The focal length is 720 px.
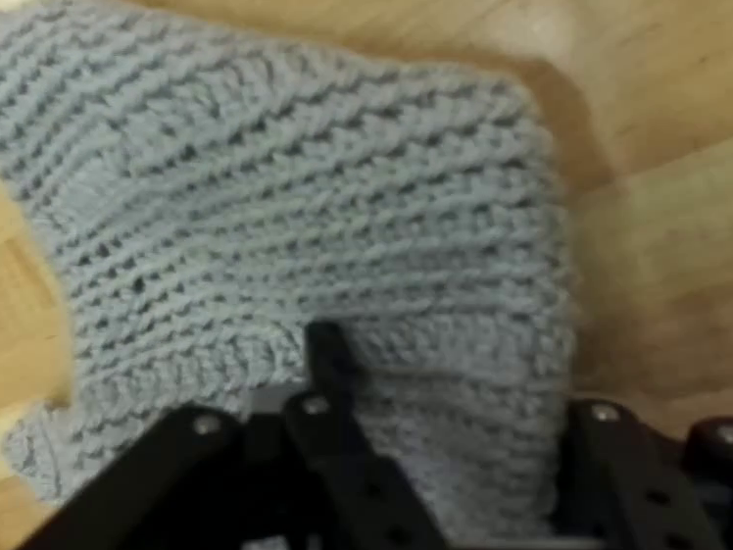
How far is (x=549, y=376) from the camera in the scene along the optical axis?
14.1cm

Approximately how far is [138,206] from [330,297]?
0.054m

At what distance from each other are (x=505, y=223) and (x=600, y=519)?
0.181 ft

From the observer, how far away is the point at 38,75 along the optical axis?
0.556 ft

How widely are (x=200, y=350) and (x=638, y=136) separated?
0.367 feet

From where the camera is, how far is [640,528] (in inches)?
3.64

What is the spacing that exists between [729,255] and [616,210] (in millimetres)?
24

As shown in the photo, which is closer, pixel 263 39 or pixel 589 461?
pixel 589 461

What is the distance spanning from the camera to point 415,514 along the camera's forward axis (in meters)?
0.092

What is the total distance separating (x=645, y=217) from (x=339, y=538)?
10.5 centimetres

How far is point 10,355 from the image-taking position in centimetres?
25.0

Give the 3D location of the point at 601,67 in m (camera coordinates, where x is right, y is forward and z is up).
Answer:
(0.047, 0.153, 0.042)

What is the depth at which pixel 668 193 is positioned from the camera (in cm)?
15.7

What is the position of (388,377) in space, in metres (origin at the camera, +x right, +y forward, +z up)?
(0.005, 0.159, -0.023)

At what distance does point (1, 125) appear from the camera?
18.0cm

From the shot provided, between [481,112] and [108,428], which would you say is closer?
[481,112]

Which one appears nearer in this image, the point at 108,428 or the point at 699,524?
the point at 699,524

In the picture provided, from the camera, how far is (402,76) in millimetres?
140

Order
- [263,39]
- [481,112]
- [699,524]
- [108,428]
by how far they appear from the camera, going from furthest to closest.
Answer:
[108,428] > [263,39] > [481,112] > [699,524]

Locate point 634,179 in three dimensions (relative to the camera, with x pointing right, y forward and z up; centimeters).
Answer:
(5.6, 15.9, 2.0)

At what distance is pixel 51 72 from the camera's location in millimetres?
167

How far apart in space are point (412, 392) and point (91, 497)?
0.079 m

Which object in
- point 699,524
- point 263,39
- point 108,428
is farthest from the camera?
point 108,428
